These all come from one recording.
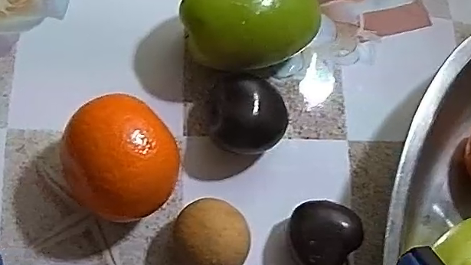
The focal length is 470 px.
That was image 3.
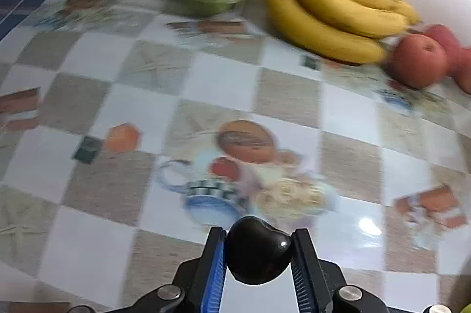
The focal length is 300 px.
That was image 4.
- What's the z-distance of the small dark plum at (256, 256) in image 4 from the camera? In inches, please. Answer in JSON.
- {"value_in": 4.2}
